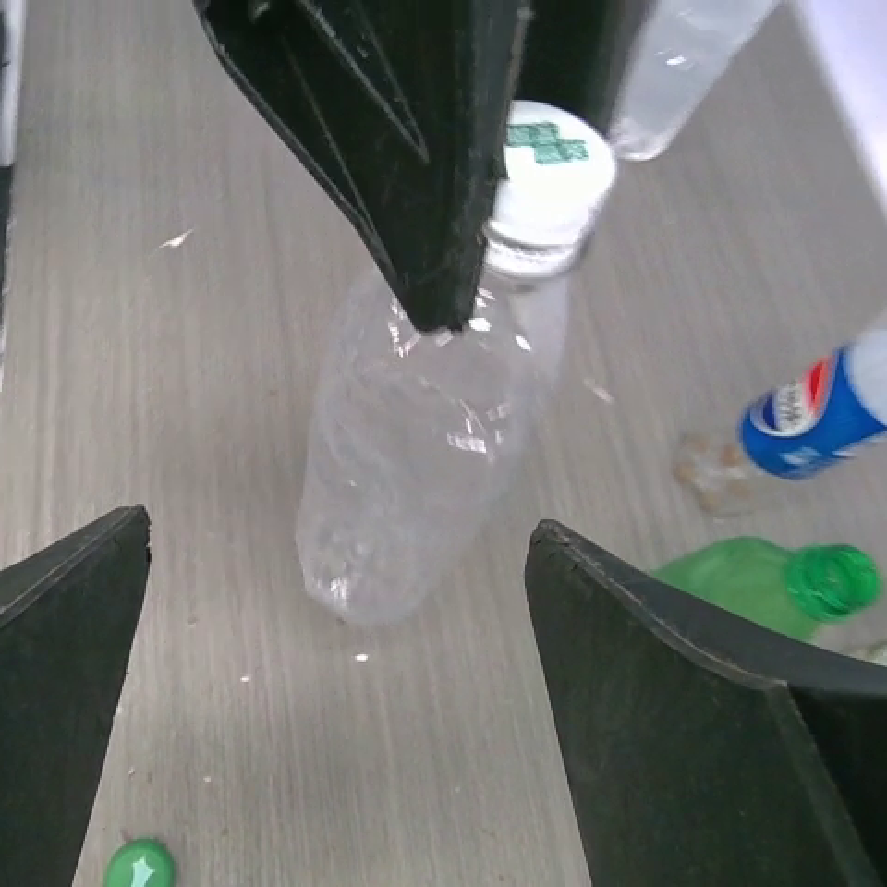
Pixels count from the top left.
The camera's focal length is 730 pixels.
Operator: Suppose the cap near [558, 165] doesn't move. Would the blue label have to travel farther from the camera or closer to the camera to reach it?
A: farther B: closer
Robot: B
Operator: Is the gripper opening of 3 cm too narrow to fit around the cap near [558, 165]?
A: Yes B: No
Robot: B
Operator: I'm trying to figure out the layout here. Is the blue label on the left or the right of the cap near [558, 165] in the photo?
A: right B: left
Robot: A
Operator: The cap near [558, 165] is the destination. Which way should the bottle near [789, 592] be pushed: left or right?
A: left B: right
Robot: A
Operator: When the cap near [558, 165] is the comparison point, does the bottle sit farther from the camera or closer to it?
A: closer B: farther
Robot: B
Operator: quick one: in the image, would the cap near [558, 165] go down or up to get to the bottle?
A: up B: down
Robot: B
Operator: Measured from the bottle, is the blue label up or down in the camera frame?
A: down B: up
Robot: B
